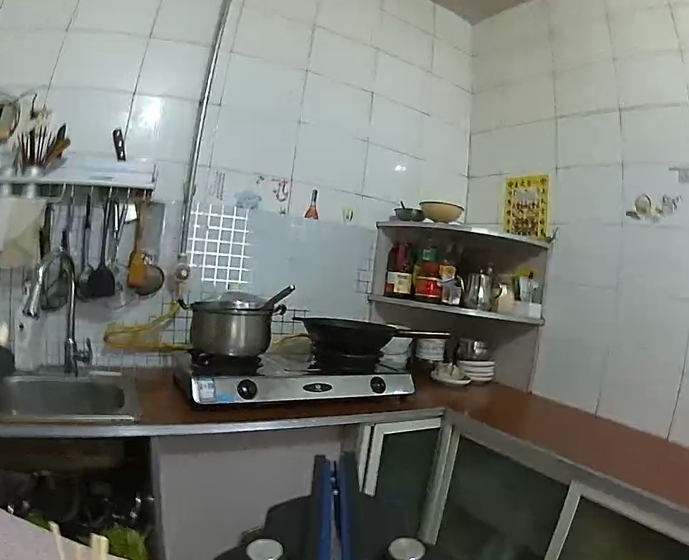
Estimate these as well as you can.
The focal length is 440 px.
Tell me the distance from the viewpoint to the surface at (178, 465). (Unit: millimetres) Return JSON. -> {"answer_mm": 956}
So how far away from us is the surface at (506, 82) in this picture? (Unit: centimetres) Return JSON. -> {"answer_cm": 197.9}
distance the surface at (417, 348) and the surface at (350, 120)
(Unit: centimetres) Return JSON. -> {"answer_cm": 104.1}
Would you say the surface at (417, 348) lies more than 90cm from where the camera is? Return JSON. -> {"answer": true}
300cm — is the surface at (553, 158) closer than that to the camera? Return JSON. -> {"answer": true}
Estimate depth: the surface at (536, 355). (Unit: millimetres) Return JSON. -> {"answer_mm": 1713}
